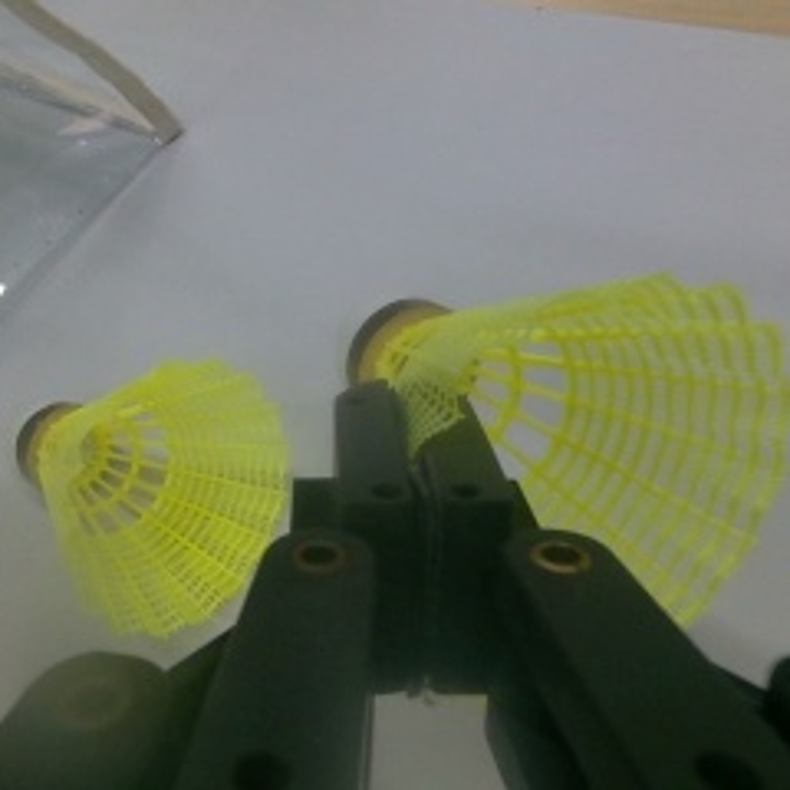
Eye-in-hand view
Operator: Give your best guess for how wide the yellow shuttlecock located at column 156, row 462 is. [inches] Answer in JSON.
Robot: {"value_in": 2.4}
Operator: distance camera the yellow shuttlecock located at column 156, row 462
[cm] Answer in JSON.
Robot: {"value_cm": 19.9}
